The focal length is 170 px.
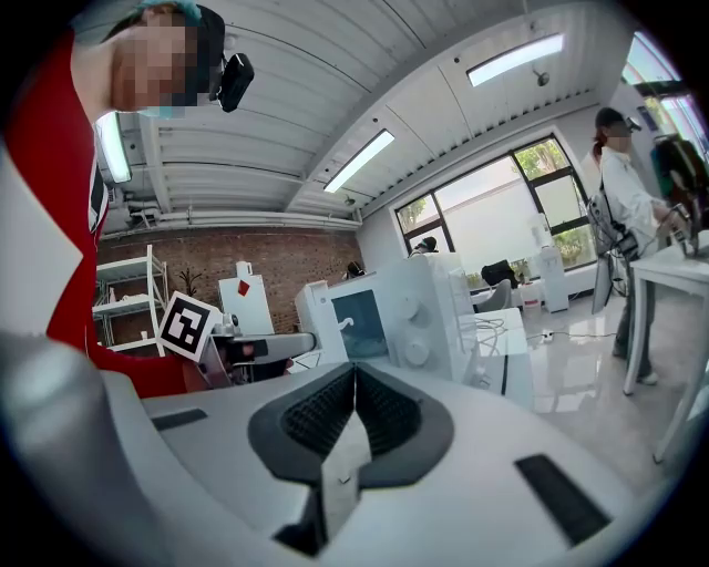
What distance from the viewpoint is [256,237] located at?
8.227 ft

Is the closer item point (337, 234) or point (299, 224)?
point (299, 224)

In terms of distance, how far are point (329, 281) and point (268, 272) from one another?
1172 mm

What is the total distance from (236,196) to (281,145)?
1126mm

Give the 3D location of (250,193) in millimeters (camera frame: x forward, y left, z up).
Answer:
(2143, 1602, 1370)

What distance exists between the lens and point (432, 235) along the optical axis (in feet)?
9.904

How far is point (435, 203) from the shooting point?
2868 mm

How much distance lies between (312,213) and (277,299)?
192.8cm

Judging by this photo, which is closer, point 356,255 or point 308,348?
point 308,348

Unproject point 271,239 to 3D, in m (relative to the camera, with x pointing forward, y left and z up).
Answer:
(2.682, 1.451, 0.746)

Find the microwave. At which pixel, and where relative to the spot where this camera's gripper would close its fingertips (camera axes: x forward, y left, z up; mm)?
(388, 316), offset (195, -66, -8)

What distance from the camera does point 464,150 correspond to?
6.658ft

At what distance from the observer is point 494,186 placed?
2130mm

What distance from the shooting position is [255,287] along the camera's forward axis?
6.048 feet

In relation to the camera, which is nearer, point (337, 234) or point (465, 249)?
point (465, 249)

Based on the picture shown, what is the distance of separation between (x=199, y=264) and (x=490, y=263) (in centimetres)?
454.1

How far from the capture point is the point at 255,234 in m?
2.501

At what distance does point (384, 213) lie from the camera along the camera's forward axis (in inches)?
135.76
